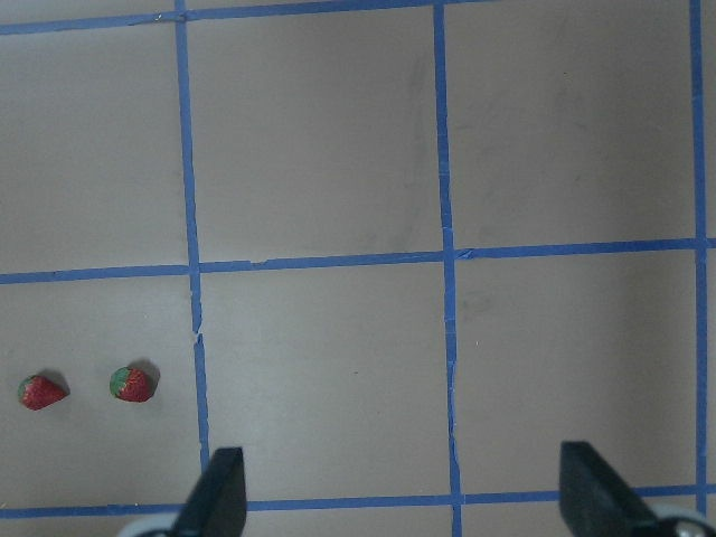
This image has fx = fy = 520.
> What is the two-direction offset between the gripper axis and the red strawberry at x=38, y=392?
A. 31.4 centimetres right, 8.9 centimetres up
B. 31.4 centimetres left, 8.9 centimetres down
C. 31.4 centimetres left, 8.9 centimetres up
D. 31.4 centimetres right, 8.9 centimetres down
B
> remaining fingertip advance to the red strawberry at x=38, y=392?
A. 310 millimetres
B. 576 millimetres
A
